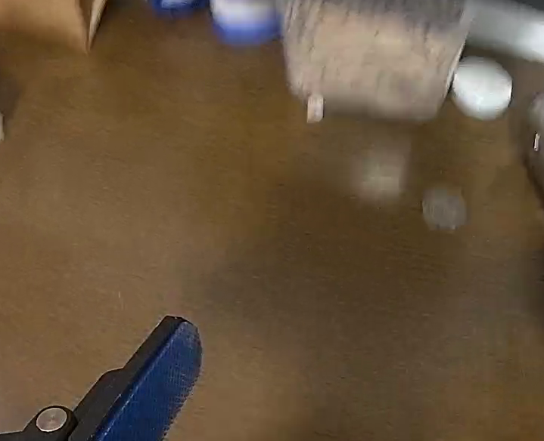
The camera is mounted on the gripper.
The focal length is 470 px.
Question: Determine whether pixel x=502, y=54 or pixel x=498, y=188 is closer to the camera.
Answer: pixel x=498, y=188

Question: Guess how far pixel x=403, y=333 is from the lens.
Answer: 23.0 centimetres

Question: Is pixel x=169, y=274 farther from the camera than pixel x=78, y=141? True or false?
Answer: false

Question: Not the pixel distance, the real one: how far is pixel x=403, y=333 from pixel x=169, y=274?
Answer: 13.1 centimetres

Question: Need depth of pixel x=45, y=174 from the camera.
Answer: 29.8 centimetres

Question: Estimate the camera's range to pixel x=249, y=188.
Answer: 28.0 centimetres

